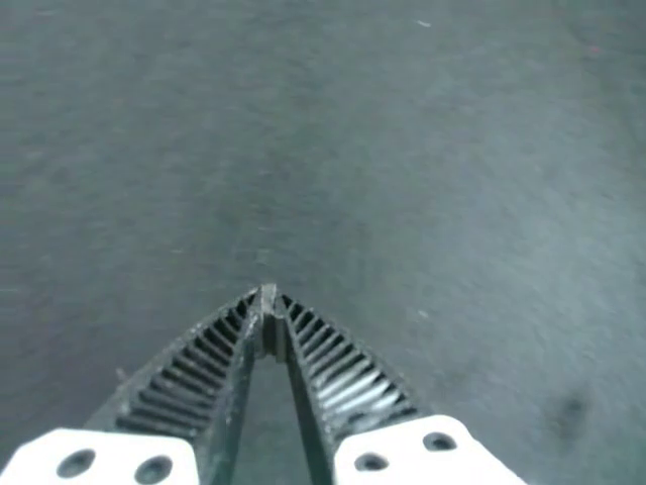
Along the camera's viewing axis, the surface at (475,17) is 0.21 meters out.
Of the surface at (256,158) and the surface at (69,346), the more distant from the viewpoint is the surface at (256,158).
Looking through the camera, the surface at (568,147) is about 0.20 meters away.
